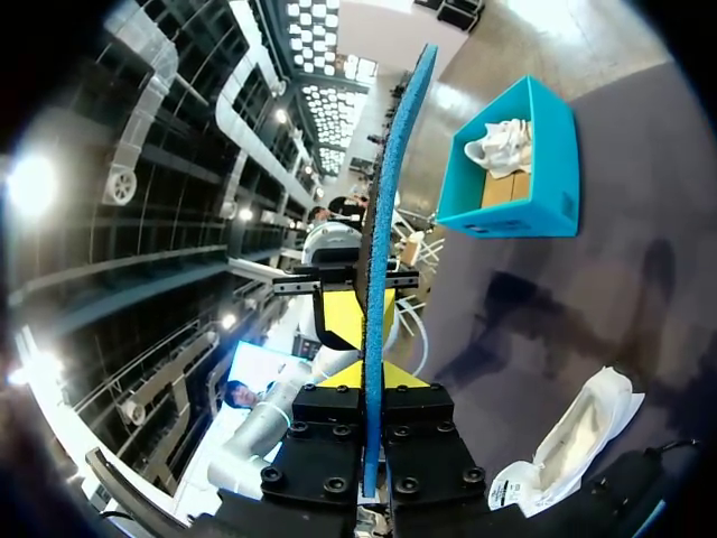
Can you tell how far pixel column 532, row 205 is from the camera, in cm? About 28.1 centimetres.
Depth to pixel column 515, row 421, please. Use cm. About 32.2 centimetres.
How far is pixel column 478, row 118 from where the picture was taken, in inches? About 18.2 inches.
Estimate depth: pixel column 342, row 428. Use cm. About 6.8 centimetres.
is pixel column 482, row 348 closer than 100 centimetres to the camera Yes.
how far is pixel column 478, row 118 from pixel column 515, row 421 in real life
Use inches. About 27.4 inches.
